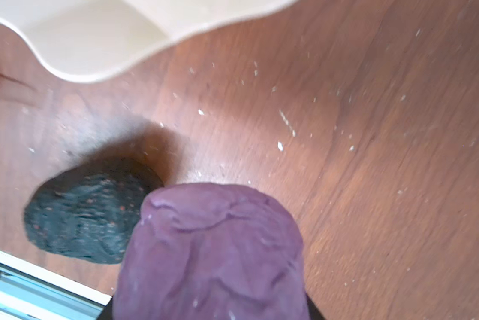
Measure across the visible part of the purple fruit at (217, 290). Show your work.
True size ≈ 4.6 cm
Edges: (115, 290), (305, 290)
Size in the image = 305 - 115 = 190 px
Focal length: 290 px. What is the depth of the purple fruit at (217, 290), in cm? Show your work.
Depth = focal length × true size / size in the image = 290 × 4.6 / 190 = 7.0 cm
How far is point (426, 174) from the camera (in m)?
0.192
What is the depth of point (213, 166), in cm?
19.6
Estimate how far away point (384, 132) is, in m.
0.186
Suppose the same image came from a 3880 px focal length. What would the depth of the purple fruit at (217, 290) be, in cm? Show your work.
Depth = focal length × true size / size in the image = 3880 × 4.6 / 190 = 93.9 cm
